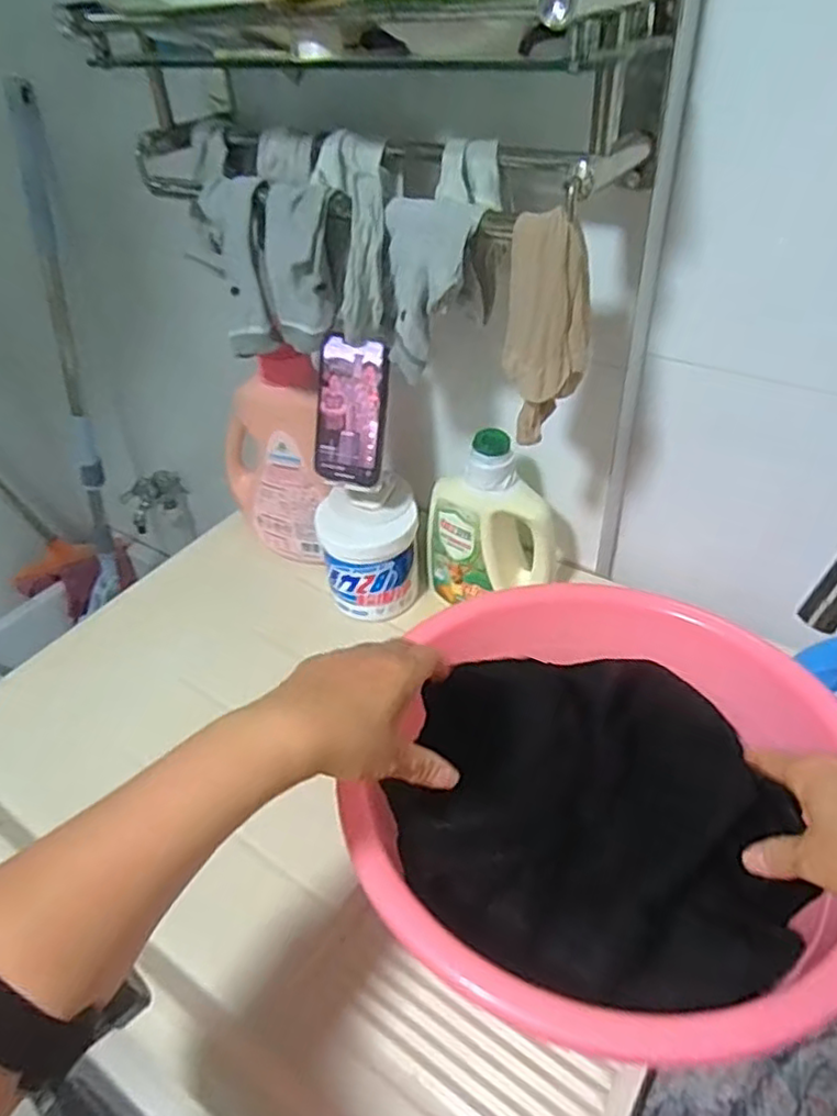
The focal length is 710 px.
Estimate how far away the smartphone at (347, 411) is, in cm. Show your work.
Opposite edges: (366, 341), (357, 487)
Real span across the view ≈ 15.0 cm
Span in pixels = √((366 - 357)² + (487 - 341)²) = 146 px
Distance = focal length · real span / span in pixels = 710 · 15.0 / 146 = 72.9 cm
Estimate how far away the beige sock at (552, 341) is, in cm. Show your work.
Opposite edges: (552, 209), (536, 444)
Real span across the view ≈ 17.7 cm
Span in pixels = √((552 - 536)² + (444 - 209)²) = 236 px
Distance = focal length · real span / span in pixels = 710 · 17.7 / 236 = 53.2 cm
